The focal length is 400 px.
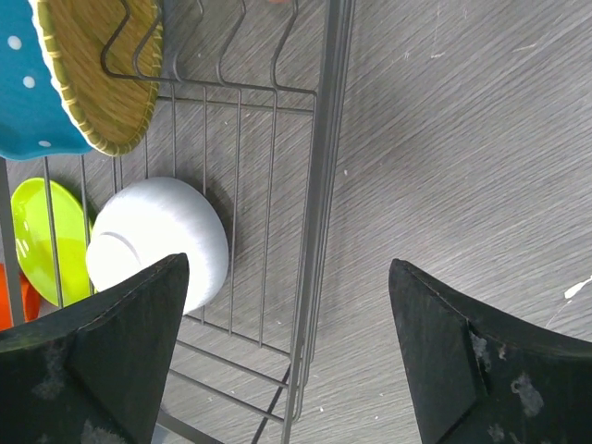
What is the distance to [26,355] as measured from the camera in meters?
0.061

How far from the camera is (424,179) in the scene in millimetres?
270

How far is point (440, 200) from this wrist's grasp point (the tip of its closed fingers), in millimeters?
159

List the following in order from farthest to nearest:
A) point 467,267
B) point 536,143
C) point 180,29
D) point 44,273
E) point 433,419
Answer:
point 44,273 > point 180,29 > point 467,267 > point 536,143 > point 433,419

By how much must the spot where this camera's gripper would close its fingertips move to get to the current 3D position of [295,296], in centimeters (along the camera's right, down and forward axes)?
(0.4, 4.5, 18.6)

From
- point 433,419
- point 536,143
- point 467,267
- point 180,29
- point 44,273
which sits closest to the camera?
point 433,419

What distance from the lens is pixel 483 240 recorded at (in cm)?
26.2

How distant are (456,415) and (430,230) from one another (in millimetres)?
198

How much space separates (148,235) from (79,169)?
0.621 feet

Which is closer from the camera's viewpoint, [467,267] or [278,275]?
[467,267]

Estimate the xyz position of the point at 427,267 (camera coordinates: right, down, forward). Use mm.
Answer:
(93, 32, 283)

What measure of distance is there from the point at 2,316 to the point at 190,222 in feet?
0.987

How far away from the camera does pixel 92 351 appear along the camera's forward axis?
81 millimetres

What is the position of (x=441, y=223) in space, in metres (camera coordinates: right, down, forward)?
(0.099, 0.001, 0.271)

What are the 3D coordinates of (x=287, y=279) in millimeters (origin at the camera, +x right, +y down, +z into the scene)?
(-7, 48, 336)

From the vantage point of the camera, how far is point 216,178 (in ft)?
1.123

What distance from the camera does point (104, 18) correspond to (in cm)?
23.5

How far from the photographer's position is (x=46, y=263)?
467 millimetres

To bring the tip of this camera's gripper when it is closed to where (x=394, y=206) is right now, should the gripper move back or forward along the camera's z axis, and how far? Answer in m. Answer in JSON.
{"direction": "forward", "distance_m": 0.133}

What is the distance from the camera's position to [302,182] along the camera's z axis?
308 mm

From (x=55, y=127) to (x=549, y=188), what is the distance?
31.9 cm

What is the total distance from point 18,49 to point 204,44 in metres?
0.127

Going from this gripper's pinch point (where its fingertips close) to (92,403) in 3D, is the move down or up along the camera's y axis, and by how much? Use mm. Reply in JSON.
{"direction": "down", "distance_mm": 20}

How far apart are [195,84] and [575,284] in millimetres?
301

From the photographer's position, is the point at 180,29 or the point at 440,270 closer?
the point at 440,270

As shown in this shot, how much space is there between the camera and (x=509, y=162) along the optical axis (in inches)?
9.67

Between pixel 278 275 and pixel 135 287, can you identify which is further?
pixel 278 275
